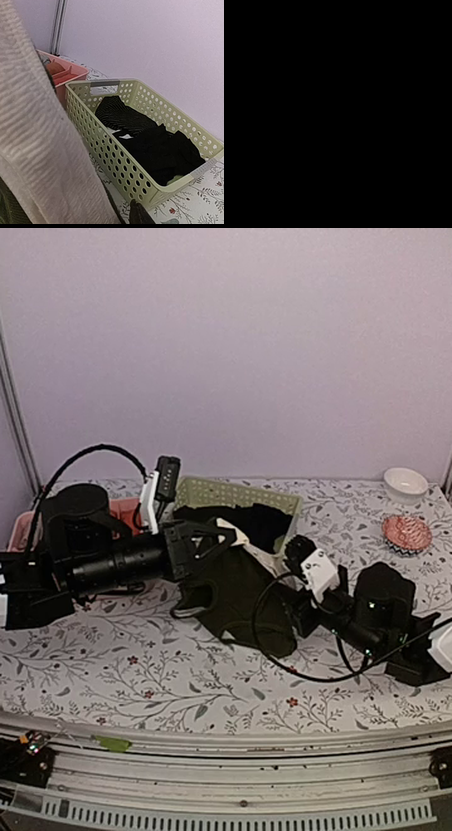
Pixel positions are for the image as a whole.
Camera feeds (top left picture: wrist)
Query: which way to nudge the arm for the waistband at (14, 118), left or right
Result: Left.
